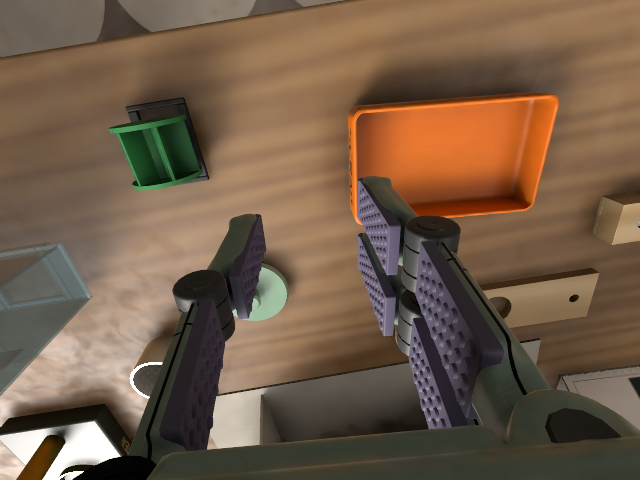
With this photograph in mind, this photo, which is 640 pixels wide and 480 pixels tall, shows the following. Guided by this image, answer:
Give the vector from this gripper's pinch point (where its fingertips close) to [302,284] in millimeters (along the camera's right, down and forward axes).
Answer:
(-15, 42, 196)

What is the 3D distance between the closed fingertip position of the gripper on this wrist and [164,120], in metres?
0.151

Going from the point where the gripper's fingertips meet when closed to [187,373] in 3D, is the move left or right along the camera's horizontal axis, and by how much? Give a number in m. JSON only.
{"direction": "left", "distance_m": 0.024}

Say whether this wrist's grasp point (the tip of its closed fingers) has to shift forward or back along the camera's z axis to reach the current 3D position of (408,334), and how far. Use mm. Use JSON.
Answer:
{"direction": "back", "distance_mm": 27}

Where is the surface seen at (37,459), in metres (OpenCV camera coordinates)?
(-0.305, 0.237, 0.350)

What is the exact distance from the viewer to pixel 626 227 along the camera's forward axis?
29.1cm

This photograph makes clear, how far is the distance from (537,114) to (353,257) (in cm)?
18.9

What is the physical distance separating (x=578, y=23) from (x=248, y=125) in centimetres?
25.5

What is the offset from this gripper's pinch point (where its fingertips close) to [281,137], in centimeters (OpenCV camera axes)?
(-2.8, -8.6, 13.0)

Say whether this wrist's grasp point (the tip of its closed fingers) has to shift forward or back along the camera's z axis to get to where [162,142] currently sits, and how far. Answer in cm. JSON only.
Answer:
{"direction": "forward", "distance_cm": 9.9}

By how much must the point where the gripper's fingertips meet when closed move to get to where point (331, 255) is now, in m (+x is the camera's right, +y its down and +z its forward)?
(0.014, 0.012, 0.183)

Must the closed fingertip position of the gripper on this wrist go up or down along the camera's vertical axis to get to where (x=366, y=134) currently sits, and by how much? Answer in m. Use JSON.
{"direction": "up", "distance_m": 0.088}

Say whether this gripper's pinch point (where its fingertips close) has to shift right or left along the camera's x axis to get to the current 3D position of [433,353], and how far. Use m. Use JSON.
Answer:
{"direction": "right", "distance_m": 0.033}

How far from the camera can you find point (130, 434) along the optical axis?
0.416 m

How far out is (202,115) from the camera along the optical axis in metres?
0.250

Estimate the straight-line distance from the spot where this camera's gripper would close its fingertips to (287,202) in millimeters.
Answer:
162

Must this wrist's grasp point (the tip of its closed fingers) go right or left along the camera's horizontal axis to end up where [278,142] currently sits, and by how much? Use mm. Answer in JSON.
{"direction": "left", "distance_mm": 31}

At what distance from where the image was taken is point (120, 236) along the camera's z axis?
0.291 meters

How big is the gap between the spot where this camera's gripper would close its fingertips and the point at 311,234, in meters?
0.172

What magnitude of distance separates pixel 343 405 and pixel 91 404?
30.4 centimetres
